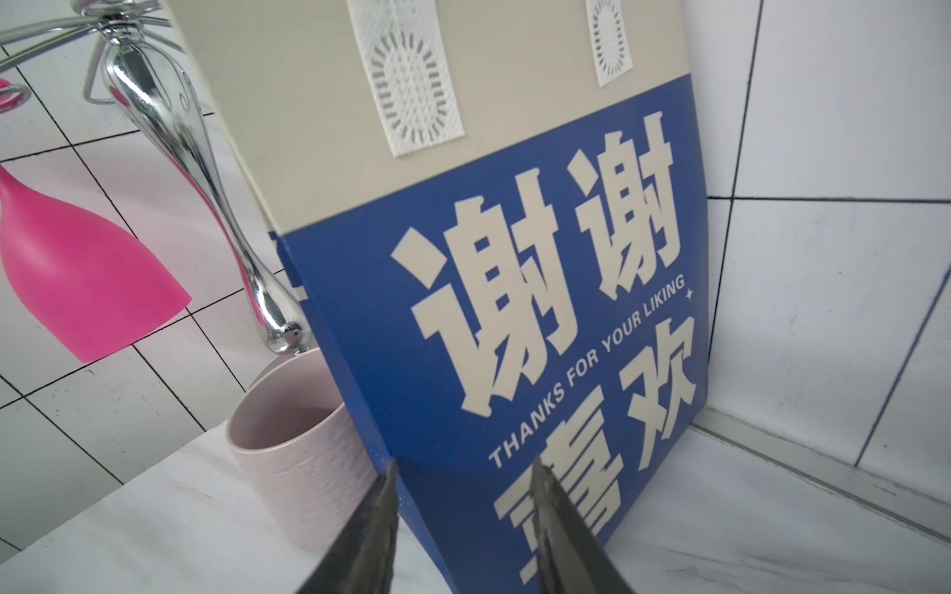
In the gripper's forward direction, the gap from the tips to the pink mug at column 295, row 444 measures 6.1 centimetres.
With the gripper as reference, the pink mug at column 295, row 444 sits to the left.
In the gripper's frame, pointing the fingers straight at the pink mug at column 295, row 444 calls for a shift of 8.9 centimetres left and 5.5 centimetres down.
